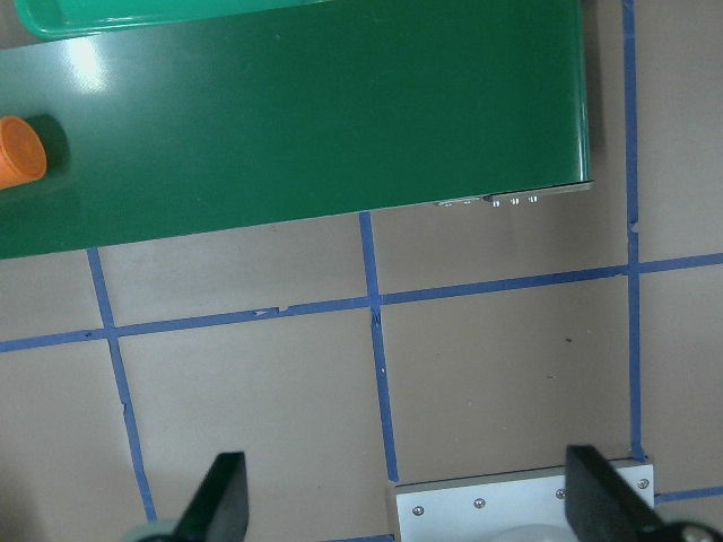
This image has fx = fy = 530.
Query: Find the gripper displacement, left-right and up-down in the camera view, that aligns it with the orange cylinder.
(A) 25 centimetres right / 11 centimetres up
(B) 25 centimetres left / 11 centimetres up
(C) 25 centimetres left / 11 centimetres down
(D) 25 centimetres right / 11 centimetres down
Result: (B)
Query: What forward advance puts the fingertips level with the orange cylinder?
(A) 34 centimetres
(B) 14 centimetres
(C) 53 centimetres
(D) 21 centimetres
Result: (D)
